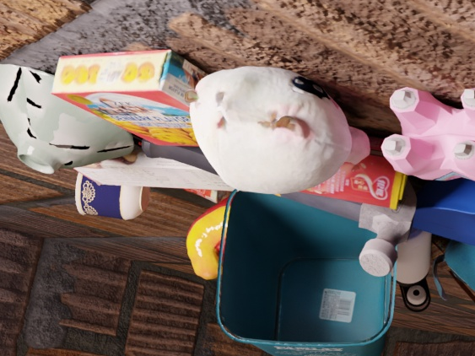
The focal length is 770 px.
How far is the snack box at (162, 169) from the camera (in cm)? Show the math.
Edges: (74, 168), (217, 176)
Actual size: about 17.8 cm
Size in the image = sqrt((217 - 74)^2 + (176 - 168)^2) = 143 px
Distance from the camera = focal length * actual size / size in the image = 770 * 17.8 / 143 = 95.8 cm
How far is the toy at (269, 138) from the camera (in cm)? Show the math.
Edges: (193, 132), (365, 133)
Actual size: about 14.7 cm
Size in the image = sqrt((365 - 193)^2 + (133 - 132)^2) = 172 px
Distance from the camera = focal length * actual size / size in the image = 770 * 14.7 / 172 = 65.8 cm
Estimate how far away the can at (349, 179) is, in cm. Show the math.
Edges: (305, 190), (397, 207)
Actual size: about 9.4 cm
Size in the image = sqrt((397 - 305)^2 + (207 - 190)^2) = 94 px
Distance from the camera = focal length * actual size / size in the image = 770 * 9.4 / 94 = 77.0 cm
